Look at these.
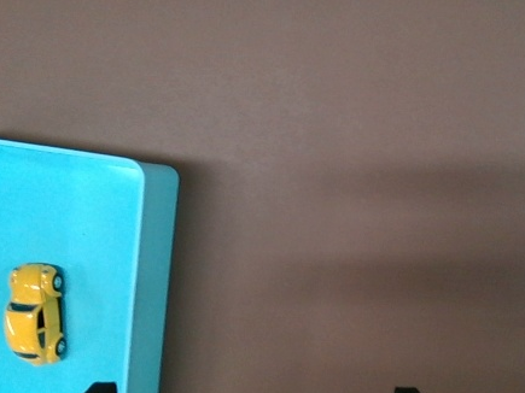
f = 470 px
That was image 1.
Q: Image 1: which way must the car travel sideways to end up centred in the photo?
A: right
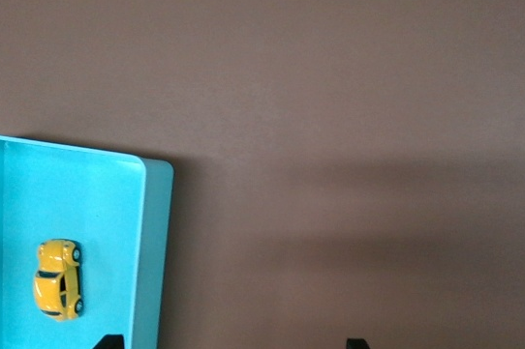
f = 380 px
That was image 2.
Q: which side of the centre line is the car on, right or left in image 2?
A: left
